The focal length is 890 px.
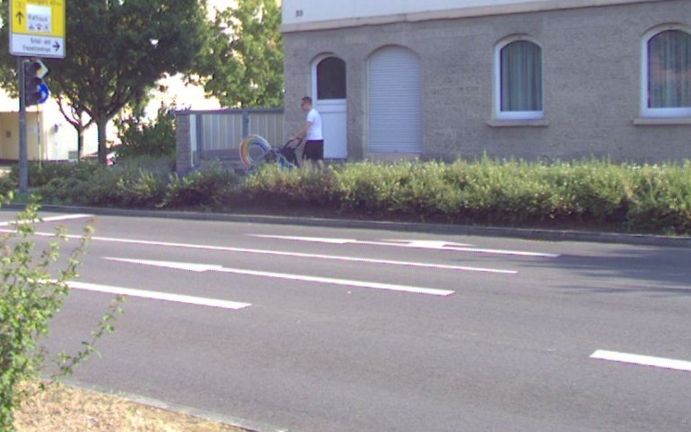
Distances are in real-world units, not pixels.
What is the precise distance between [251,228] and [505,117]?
5532 mm

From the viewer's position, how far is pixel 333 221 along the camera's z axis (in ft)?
52.4

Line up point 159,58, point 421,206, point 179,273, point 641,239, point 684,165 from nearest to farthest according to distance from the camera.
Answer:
1. point 179,273
2. point 641,239
3. point 421,206
4. point 684,165
5. point 159,58

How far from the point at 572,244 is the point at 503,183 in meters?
1.72

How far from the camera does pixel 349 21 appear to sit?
1911 centimetres

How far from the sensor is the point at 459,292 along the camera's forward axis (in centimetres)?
942

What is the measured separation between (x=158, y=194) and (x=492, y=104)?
6.84m

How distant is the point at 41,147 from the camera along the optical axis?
49987 millimetres

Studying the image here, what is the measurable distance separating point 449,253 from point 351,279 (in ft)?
8.54

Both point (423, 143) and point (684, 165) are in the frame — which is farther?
point (423, 143)

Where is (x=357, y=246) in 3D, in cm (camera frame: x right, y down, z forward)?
(14, 42, 1352)

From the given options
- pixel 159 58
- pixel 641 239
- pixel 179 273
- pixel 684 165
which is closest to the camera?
pixel 179 273

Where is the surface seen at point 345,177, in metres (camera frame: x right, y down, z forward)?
(-0.04, -0.68, 16.28)

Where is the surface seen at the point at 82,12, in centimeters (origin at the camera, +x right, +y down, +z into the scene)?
(-755, -571, 2456)

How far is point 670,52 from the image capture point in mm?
16807

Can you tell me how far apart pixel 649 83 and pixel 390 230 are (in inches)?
216

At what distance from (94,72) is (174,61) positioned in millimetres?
4974

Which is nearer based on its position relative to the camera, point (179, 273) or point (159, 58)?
point (179, 273)

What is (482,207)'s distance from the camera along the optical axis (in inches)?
576

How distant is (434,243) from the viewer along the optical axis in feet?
44.6

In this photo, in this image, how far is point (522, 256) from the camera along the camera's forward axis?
477 inches

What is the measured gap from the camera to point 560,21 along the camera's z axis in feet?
56.7

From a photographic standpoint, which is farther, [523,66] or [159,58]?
[159,58]
